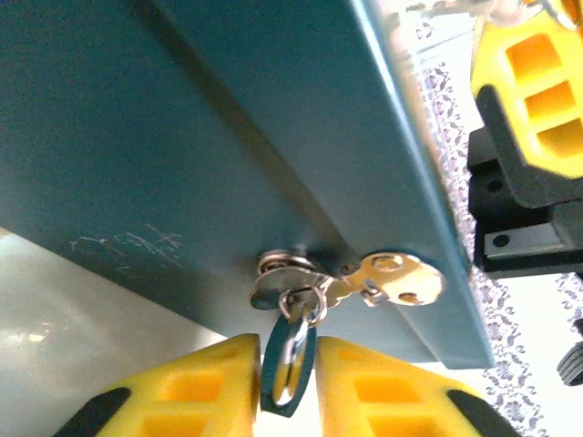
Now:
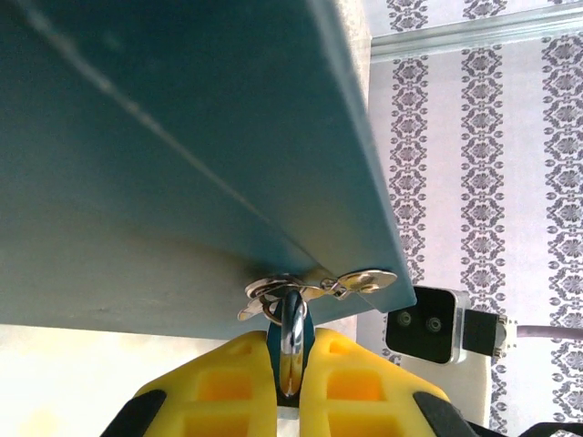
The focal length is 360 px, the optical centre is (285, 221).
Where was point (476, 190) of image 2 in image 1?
hidden
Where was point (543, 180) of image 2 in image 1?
out of view
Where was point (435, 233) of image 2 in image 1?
hidden
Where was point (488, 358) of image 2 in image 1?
out of view
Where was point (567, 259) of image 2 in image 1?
out of view
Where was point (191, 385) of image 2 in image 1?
on the gripper
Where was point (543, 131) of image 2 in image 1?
out of view
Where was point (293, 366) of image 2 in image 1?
moved
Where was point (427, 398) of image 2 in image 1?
on the gripper
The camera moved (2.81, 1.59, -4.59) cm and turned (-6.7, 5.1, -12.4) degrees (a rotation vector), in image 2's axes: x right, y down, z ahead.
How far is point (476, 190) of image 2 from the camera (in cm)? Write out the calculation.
In image 1: hidden, so can't triangulate
Depth ≈ 66.1 cm
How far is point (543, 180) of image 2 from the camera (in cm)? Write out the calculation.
In image 1: out of view, so can't triangulate
Depth ≈ 62.2 cm
